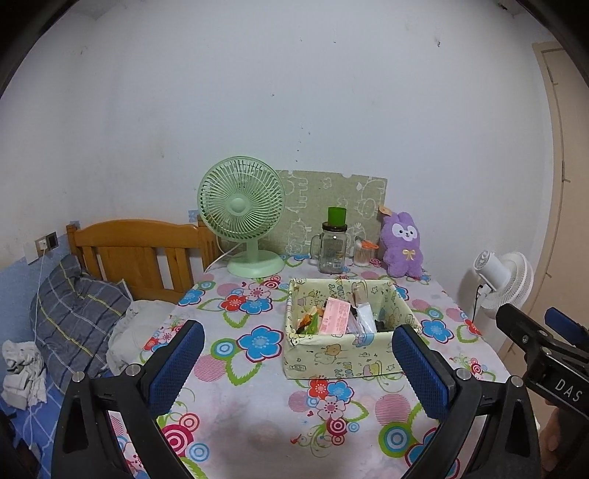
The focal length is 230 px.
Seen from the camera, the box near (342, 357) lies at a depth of two hundred eighty-one millimetres.
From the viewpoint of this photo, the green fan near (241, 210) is four hundred ninety-nine millimetres away.
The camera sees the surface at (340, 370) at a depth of two hundred ninety-four millimetres.
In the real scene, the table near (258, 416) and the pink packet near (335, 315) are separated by one hundred ninety millimetres, point to point.
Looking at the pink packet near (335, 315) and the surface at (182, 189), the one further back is the surface at (182, 189).
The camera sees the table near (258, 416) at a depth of two hundred forty-six millimetres.
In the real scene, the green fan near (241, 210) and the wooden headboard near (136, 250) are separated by six hundred six millimetres, point to point.
